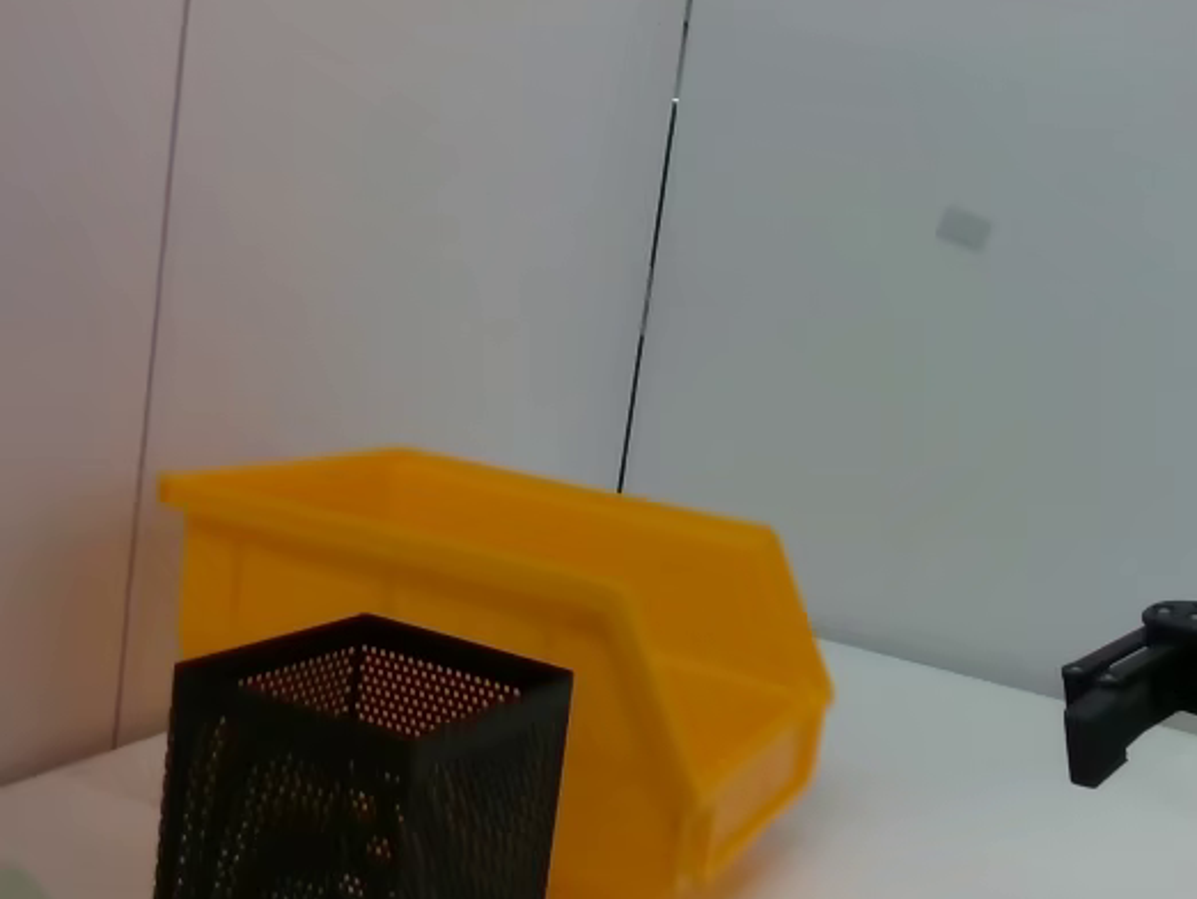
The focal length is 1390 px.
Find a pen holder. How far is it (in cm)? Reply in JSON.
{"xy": [363, 774], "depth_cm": 31.2}
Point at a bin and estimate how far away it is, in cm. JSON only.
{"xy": [670, 611], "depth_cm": 56.0}
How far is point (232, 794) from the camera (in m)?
0.327
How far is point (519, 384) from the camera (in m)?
0.786
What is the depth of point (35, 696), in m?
0.525
